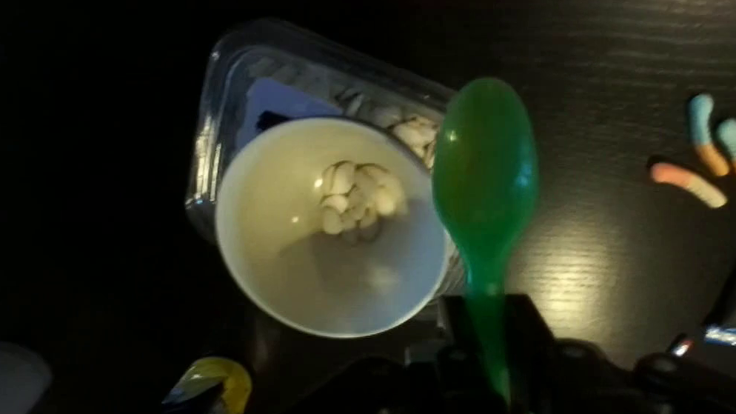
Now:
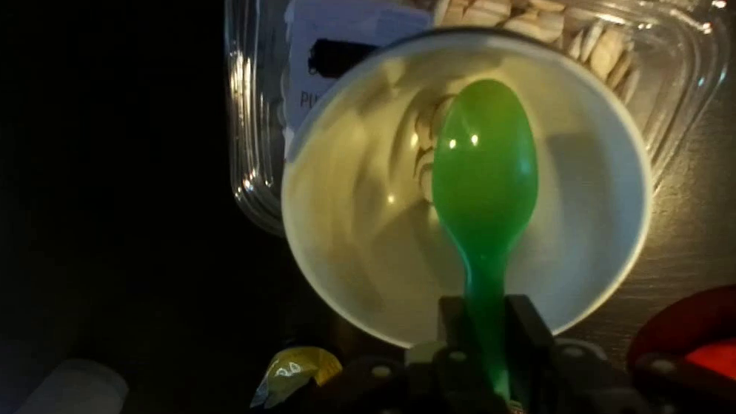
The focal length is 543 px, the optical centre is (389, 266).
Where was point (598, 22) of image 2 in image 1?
hidden
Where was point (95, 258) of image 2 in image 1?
[55, 252]
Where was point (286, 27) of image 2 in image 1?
[246, 100]
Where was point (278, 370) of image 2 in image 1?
[194, 375]
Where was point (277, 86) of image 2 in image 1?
[233, 138]
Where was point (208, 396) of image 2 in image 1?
[123, 397]
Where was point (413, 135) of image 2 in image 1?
[320, 182]
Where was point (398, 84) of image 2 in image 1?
[306, 145]
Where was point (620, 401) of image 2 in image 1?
on the gripper
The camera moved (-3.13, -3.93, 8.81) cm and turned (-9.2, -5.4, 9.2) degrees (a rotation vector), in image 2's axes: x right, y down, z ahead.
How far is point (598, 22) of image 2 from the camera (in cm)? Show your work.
Same point in image 1: hidden, so can't triangulate
Estimated depth ≈ 21.8 cm
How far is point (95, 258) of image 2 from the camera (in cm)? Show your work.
Same point in image 1: (55, 252)
Lens distortion: small
Corrected for the turn = (55, 252) rotated by (9.2, 5.4, -9.2) degrees = (114, 215)
Disparity in y = 215 - 258 = -43 px
Pixels from centre = 215 - 266 = -51 px
Depth = (focal length × move down - pixels from centre × move ahead) / disparity = (543 × (-3.93) - (-51) × 8.81) / (-43) = (-2133.99 - (-449.31)) / (-43) = -1684.68 / (-43) = 39.2 cm
